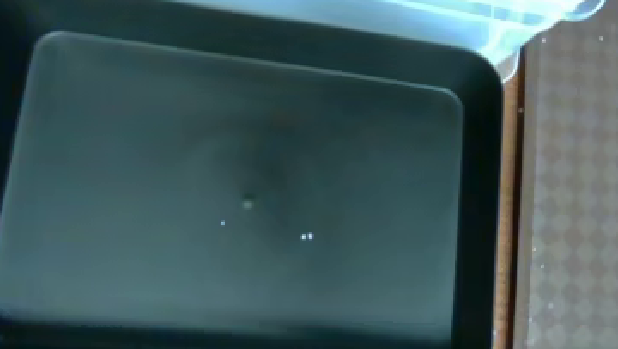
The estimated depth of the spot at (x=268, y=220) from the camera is 32.1 cm.
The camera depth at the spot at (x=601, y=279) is 32.4 cm.
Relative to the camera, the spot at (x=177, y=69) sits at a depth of 33.5 cm.
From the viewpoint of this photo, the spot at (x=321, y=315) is 31.3 cm away.
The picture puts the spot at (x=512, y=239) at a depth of 32.5 cm.
